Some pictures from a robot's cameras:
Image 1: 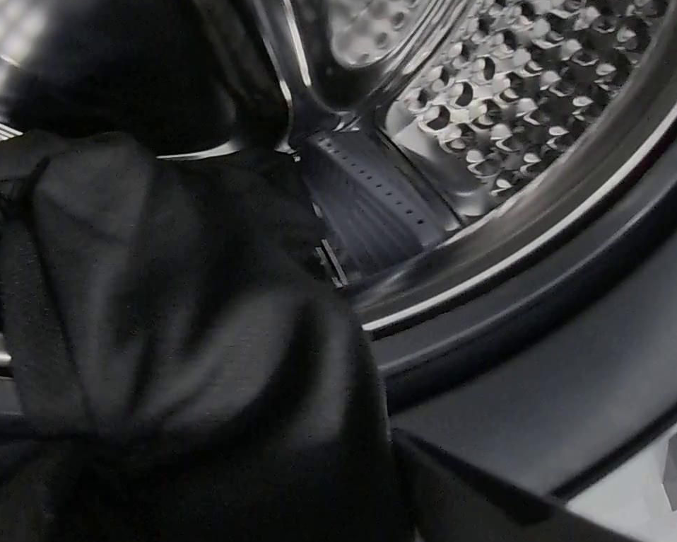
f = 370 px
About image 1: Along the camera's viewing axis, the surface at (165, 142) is 26.7 cm out.
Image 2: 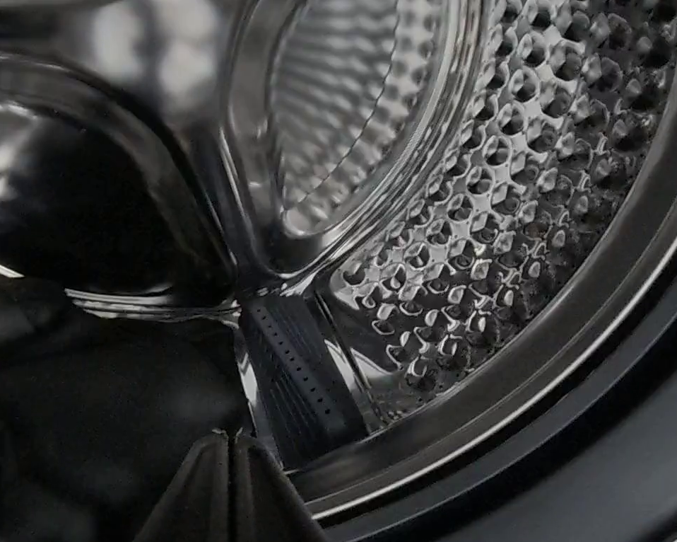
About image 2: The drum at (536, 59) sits 22.8 cm from the camera.
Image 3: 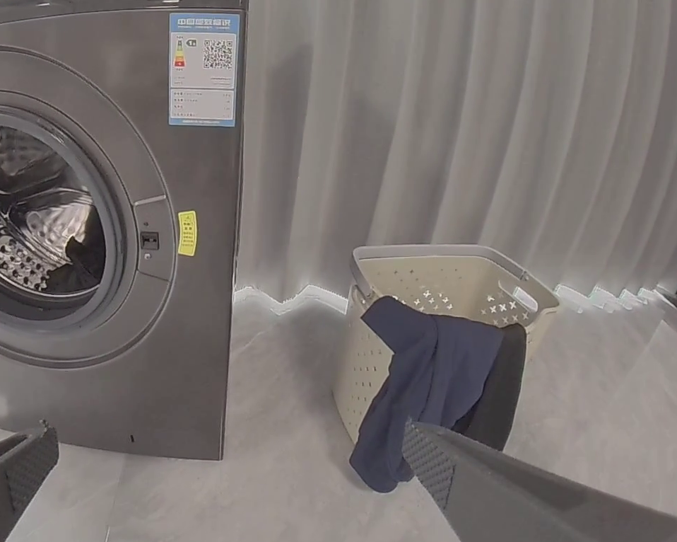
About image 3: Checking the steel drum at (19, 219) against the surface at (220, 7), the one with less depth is the surface at (220, 7).
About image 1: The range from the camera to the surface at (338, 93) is 28.5 cm.
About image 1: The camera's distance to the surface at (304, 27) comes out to 23.0 cm.
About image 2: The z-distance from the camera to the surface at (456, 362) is 25.5 cm.
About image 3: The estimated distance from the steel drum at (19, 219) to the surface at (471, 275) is 103.0 cm.
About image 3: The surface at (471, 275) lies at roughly 87.8 cm from the camera.
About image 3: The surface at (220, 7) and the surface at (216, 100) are 9.0 cm apart.
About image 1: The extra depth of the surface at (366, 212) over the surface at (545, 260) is 10.0 cm.
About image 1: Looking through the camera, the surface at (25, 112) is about 18.3 cm away.
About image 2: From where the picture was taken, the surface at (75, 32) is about 14.2 cm away.
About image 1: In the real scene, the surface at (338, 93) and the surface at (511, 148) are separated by 13.9 cm, point to point.
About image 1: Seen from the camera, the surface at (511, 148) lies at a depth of 24.5 cm.
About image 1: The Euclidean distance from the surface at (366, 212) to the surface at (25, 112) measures 25.4 cm.
